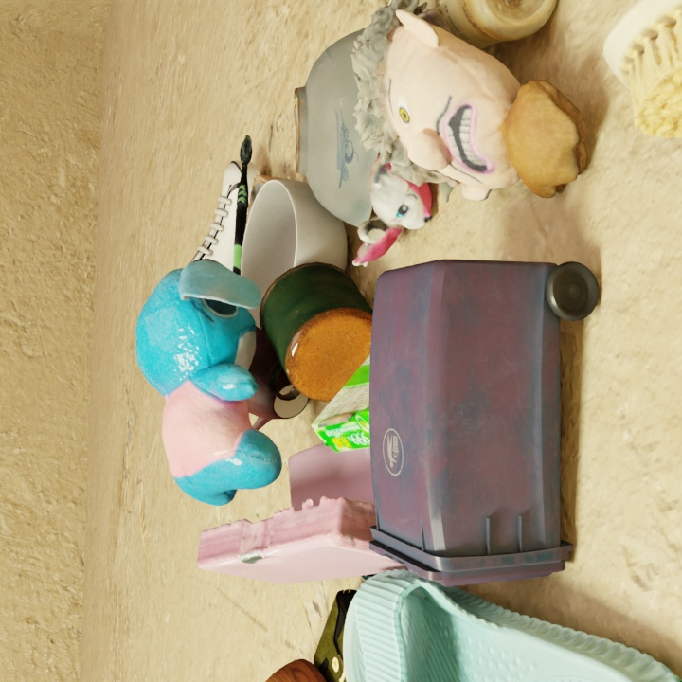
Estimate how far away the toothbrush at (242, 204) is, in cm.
93.5
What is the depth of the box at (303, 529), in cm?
62.5
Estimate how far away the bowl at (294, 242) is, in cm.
76.7
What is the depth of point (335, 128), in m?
0.65
